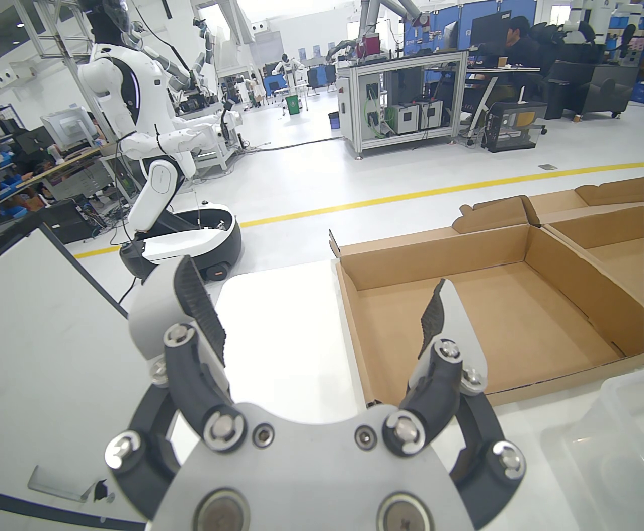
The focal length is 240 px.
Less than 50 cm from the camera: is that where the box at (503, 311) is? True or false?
true
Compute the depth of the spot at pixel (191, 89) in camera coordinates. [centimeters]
The distance between the lens and the spot at pixel (191, 89) is 304.8 cm.
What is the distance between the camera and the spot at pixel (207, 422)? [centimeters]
The range from the camera to the spot at pixel (207, 422) is 6.1 cm.
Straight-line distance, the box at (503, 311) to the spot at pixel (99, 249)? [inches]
Straight-line distance, the box at (503, 311) to the spot at pixel (99, 249): 120.0 in.
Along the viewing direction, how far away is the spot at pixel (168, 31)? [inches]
The estimated depth of the spot at pixel (168, 31) from the camera is 154.3 in.
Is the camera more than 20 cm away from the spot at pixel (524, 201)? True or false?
true
